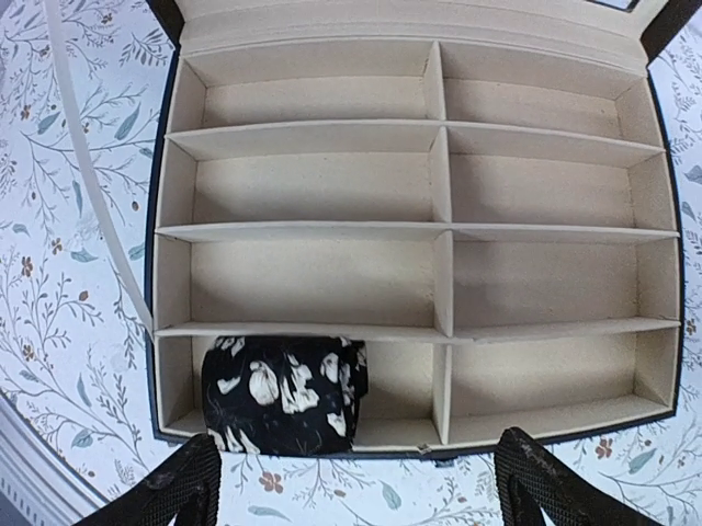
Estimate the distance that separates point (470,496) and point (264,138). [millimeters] 276 mm
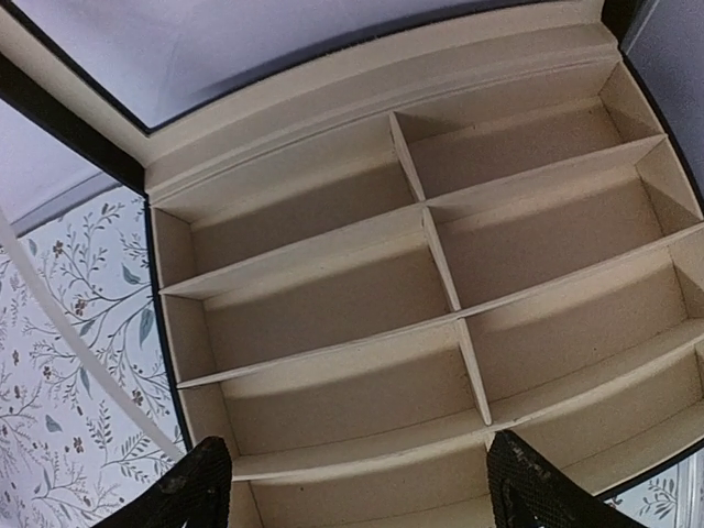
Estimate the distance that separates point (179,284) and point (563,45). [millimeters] 277 mm
